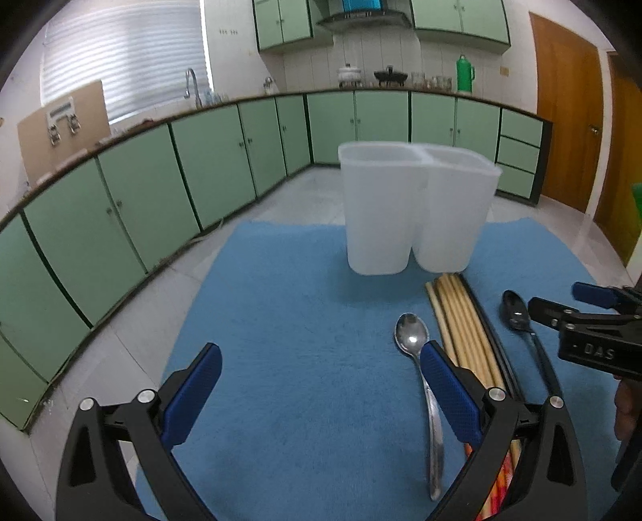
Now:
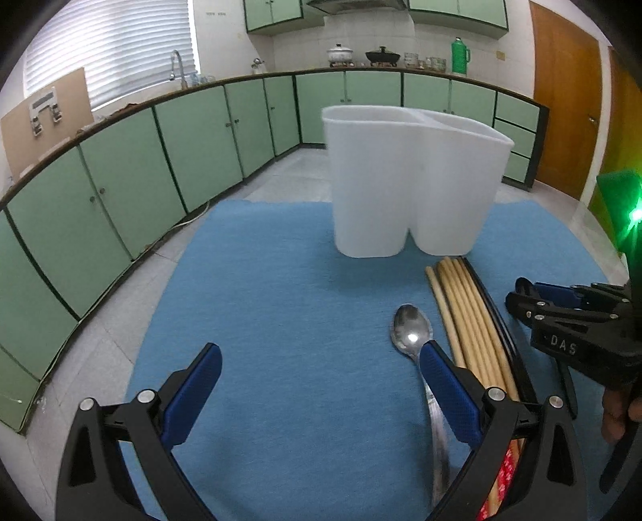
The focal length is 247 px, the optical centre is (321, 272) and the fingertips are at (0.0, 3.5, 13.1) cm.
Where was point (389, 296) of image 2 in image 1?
[393, 307]
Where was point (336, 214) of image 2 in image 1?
[348, 238]
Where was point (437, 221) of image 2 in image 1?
[436, 243]
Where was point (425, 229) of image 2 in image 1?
[426, 249]
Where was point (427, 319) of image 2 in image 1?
[426, 326]
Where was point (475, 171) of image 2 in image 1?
[469, 200]
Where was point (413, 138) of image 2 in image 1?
[415, 174]
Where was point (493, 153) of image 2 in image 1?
[484, 185]
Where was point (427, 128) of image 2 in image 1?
[427, 165]
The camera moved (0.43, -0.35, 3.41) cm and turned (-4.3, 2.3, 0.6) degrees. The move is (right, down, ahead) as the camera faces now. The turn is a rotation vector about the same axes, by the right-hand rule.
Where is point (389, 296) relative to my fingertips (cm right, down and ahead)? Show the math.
Same point in image 1: (393, 307)
Lens distortion: small
Corrected for the turn = (393, 307) rotated by (4.3, -2.3, -0.6) degrees = (382, 287)
Shift in y = 287 - 296 = -9 px, too small to triangulate
Estimated depth ≈ 18.6 cm
Right of the camera ≈ 5.3 cm
Down from the camera ≈ 1.8 cm
Offset = (right, down, depth) - fingertips = (5.3, 1.8, 18.6) - (0.0, 3.5, 13.1) = (5.3, -1.7, 5.5) cm
Would closing now pinch that exact spot? no
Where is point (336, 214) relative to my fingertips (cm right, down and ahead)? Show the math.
Same point in image 1: (348, 238)
Lens distortion: small
Corrected for the turn = (348, 238) rotated by (4.3, -2.3, -0.6) degrees = (338, 219)
Shift in y = 219 - 214 = 5 px, too small to triangulate
Estimated depth ≈ 20.1 cm
Right of the camera = (x - centre x) * depth / focal length = (336 - 321) * 20.1 / 247 = 1.2 cm
Down from the camera = (y - centre y) * depth / focal length = (214 - 272) * 20.1 / 247 = -4.7 cm
Offset = (right, down, depth) - fingertips = (1.2, -4.7, 20.1) - (0.0, 3.5, 13.1) = (1.2, -8.2, 7.0) cm
Would closing now pinch that exact spot? no
